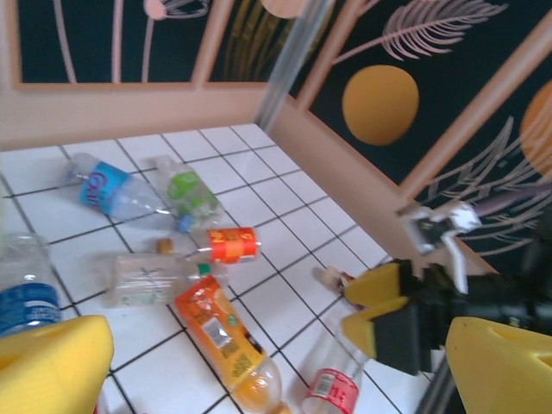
Question: How far is the spot at pixel (99, 355) from where the picture was taken? Reply in plain English.
Answer: Close to 3.5 inches.

Question: How far is the spot at pixel (416, 58) from where the picture was taken? Reply in plain English.
Answer: Close to 27.4 inches.

Question: How far is the spot at pixel (327, 36) from where the picture was taken? Reply in plain English.
Answer: Close to 31.7 inches.

Question: How far is the spot at pixel (14, 226) from where the picture was taken? Reply in plain English.
Answer: Close to 18.1 inches.

Question: How far is the spot at pixel (15, 271) from where the picture was taken? Reply in plain English.
Answer: Close to 16.4 inches.

